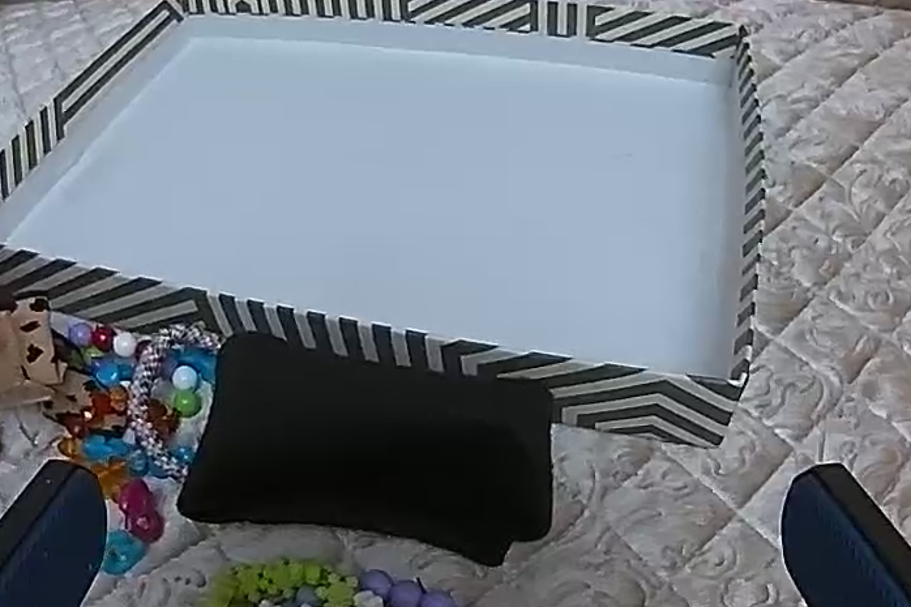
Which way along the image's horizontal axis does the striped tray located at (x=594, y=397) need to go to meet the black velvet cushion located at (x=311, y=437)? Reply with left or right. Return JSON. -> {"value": "left"}
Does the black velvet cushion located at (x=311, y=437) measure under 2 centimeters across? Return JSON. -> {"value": false}
